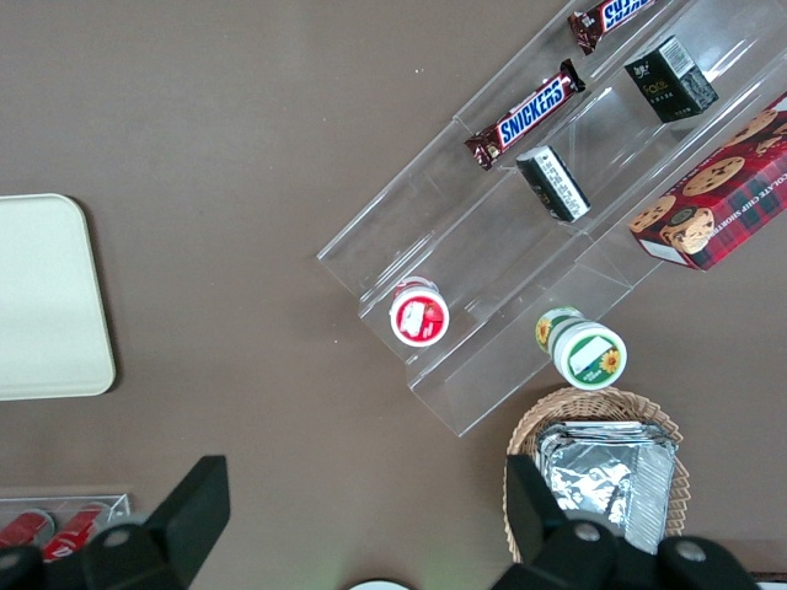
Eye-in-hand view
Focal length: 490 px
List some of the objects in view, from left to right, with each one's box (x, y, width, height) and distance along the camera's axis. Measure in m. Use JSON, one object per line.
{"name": "clear plastic bin", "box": [318, 0, 469, 435], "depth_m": 0.598}
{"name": "white red round container", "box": [390, 277, 60, 71], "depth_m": 0.410}
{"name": "chocolate bar", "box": [465, 60, 120, 110], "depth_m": 0.488}
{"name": "round wicker basket", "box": [503, 387, 187, 176], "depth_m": 0.620}
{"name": "chocolate bar", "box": [516, 146, 74, 76], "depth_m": 0.404}
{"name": "silver foil package", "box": [536, 422, 142, 132], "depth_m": 0.588}

